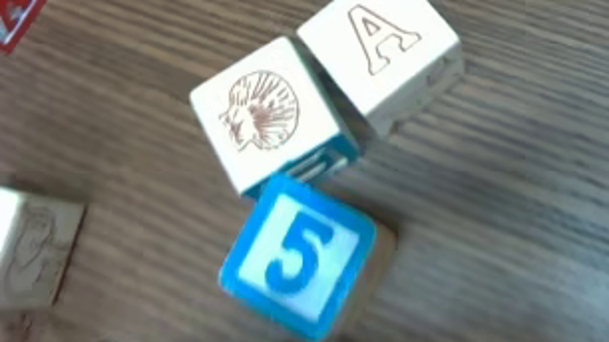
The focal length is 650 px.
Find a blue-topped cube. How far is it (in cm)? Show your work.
Location: (307, 259)
Opposite edges: (276, 318), (337, 202)
Apparent size = √((337 - 276)² + (318 - 202)²) = 131 px
Real size ≈ 3.0 cm
Distance from the camera = focal length × real size / apparent size = 650 × 3.0 / 131 = 14.9 cm
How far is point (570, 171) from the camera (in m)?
0.177
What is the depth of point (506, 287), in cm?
17.3
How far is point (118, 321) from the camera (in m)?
0.186
